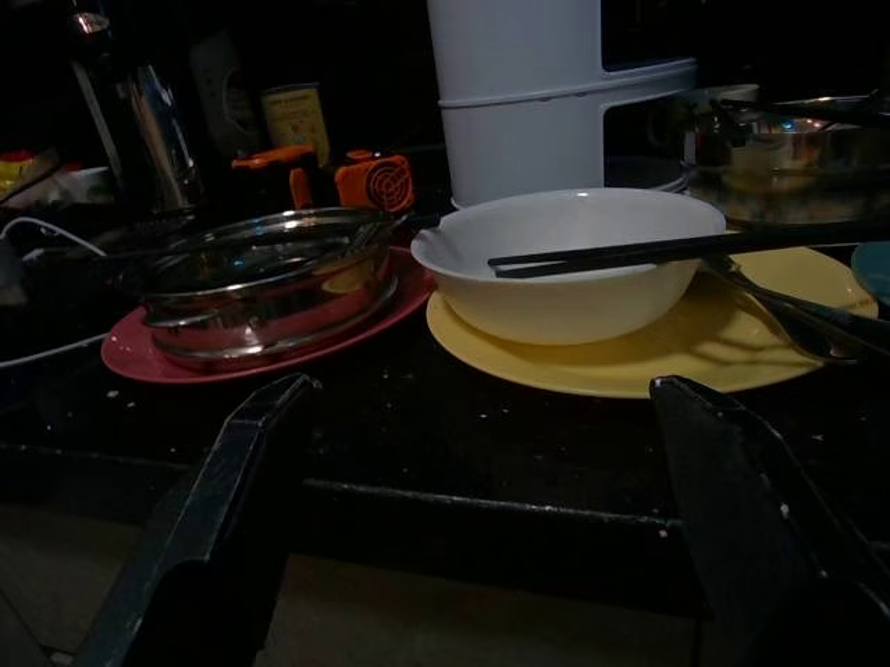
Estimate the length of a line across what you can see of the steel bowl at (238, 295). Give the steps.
Physical size ≈ 13.7 cm
Opposite edges: (148, 327), (387, 244)
Size in the image = √((387 − 148)² + (327 − 244)²) = 253 px
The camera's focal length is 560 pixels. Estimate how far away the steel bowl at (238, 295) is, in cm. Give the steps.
Depth = focal length × physical size / size in the image = 560 × 13.7 / 253 = 30.3 cm
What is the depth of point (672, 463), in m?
0.099
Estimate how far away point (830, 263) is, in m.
0.294
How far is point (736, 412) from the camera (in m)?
0.084
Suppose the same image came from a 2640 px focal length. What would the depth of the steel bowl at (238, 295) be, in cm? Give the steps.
Depth = focal length × physical size / size in the image = 2640 × 13.7 / 253 = 143.0 cm
